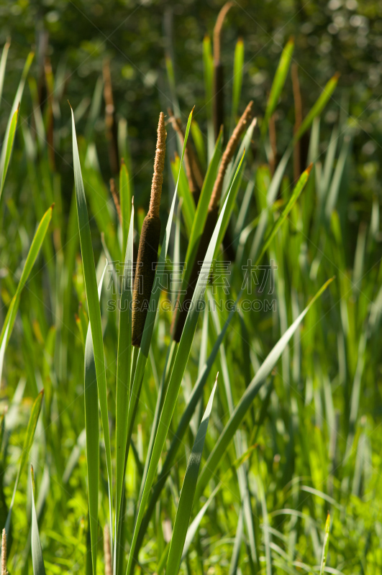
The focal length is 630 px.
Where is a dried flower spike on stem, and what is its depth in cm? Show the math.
Location: (149, 241)
Edge pixels: (136, 345), (162, 112)
Span in pixels = √((162 - 136)² + (345 - 112)²) = 234 px
Physical span ≈ 29.6 cm
Distance = focal length · physical span / span in pixels = 630 · 29.6 / 234 = 79.7 cm
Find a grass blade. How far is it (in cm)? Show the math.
Location: (93, 301)
Edge pixels: (70, 108), (111, 502)
Span in pixels = √((111 - 70)² + (502 - 108)²) = 396 px
Physical span ≈ 47.9 cm
Distance = focal length · physical span / span in pixels = 630 · 47.9 / 396 = 76.2 cm
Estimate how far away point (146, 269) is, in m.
0.801
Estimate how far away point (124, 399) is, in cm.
78.0
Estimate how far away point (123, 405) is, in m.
0.783
